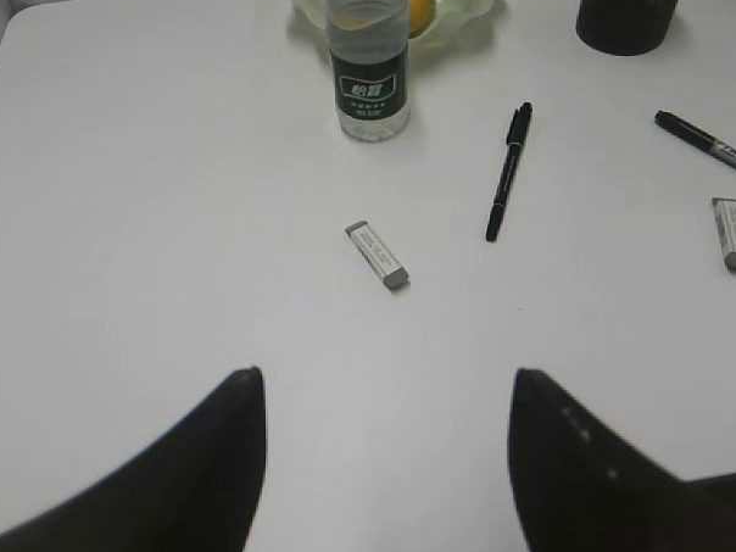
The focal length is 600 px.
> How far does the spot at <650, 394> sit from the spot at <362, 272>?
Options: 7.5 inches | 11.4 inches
7.5 inches
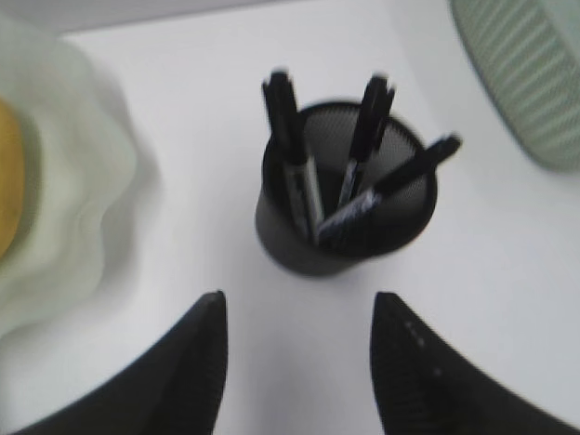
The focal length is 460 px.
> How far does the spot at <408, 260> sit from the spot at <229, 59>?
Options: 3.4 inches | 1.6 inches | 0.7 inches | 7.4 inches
7.4 inches
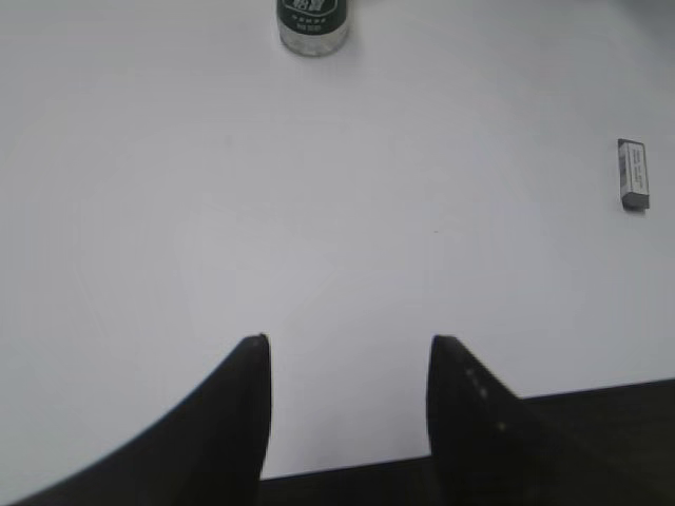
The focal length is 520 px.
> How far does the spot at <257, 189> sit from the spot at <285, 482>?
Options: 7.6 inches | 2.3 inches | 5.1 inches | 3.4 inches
7.6 inches
